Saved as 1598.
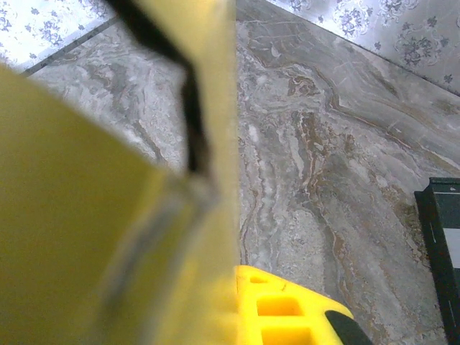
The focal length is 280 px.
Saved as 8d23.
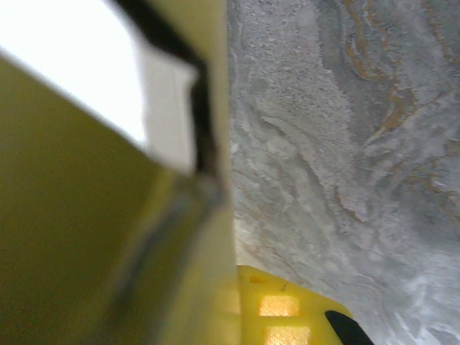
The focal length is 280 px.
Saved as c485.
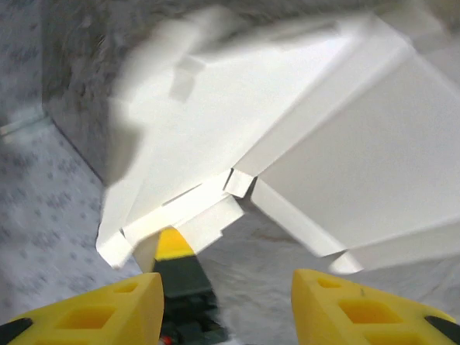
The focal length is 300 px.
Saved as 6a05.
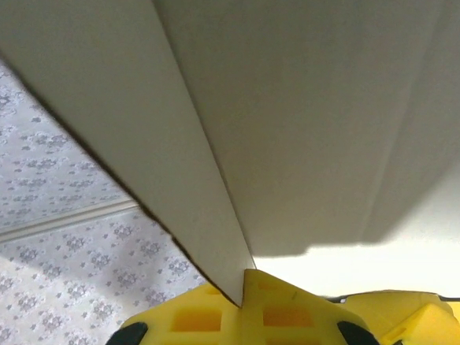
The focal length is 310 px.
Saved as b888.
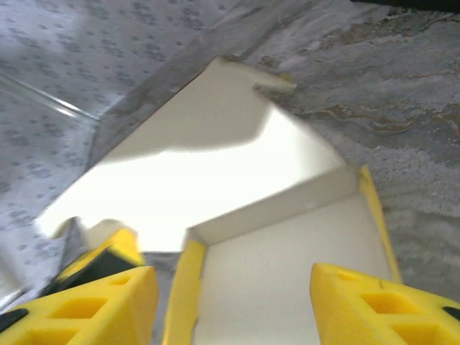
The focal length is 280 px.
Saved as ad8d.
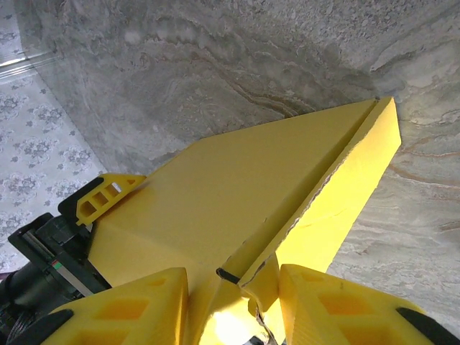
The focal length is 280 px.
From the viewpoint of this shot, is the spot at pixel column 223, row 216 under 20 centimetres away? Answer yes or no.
yes
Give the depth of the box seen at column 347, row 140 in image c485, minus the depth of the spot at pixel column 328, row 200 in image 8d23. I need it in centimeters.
4.2 centimetres
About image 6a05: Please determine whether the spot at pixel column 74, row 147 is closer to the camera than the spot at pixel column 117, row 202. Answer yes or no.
yes
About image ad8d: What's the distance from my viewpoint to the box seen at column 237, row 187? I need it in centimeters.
approximately 14.5 centimetres
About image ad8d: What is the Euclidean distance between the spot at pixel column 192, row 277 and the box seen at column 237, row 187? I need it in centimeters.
approximately 5.7 centimetres
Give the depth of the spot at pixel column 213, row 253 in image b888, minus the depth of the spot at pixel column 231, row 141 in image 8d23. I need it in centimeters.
10.2 centimetres
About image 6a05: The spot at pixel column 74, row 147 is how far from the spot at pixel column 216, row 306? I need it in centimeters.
approximately 53.4 centimetres
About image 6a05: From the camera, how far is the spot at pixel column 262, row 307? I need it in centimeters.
approximately 7.0 centimetres
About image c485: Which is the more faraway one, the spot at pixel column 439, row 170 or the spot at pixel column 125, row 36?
the spot at pixel column 125, row 36
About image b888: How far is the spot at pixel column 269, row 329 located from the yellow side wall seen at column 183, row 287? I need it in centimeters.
approximately 10.6 centimetres
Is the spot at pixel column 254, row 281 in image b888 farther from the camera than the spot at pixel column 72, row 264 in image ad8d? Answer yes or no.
yes
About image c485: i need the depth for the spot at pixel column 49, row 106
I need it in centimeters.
approximately 65.2 centimetres
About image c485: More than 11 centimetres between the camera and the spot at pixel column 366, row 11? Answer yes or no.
yes
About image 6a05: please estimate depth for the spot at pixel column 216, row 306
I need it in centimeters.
approximately 7.2 centimetres
